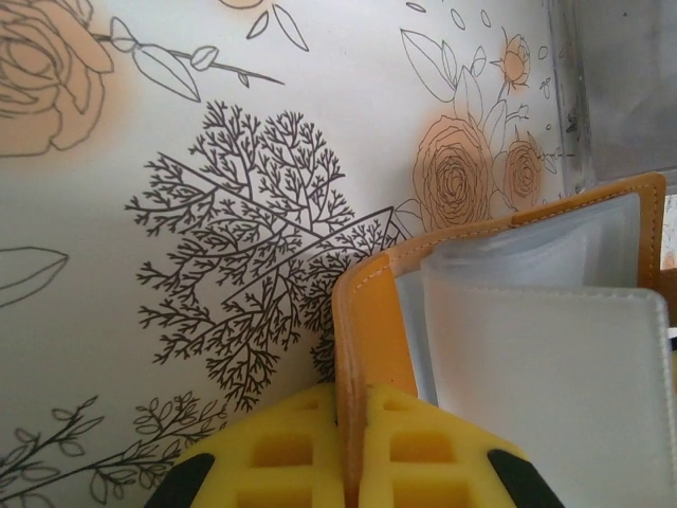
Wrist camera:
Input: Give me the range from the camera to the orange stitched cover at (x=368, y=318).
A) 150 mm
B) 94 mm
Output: B)
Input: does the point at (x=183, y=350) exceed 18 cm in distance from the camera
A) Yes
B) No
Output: B)
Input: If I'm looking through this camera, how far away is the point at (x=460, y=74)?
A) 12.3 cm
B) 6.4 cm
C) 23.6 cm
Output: A)
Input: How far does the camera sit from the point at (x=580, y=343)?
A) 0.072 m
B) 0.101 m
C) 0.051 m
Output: A)
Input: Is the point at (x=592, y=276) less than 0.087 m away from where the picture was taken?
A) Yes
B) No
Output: B)
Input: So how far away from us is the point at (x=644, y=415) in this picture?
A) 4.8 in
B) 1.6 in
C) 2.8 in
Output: C)
